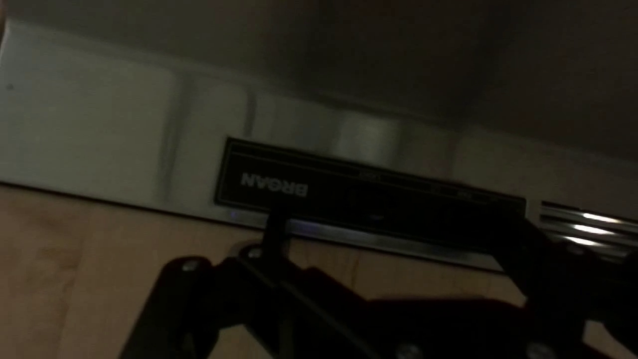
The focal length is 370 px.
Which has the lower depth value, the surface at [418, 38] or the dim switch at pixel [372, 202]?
The surface at [418, 38].
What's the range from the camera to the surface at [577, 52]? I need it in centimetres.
Roughly 12.8 cm from the viewpoint.
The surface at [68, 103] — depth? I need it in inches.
Roughly 6.1 in.
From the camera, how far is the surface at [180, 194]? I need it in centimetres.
Its depth is about 15.7 cm.
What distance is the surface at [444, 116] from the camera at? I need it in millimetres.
That's 170 mm.
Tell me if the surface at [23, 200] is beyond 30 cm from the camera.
No.
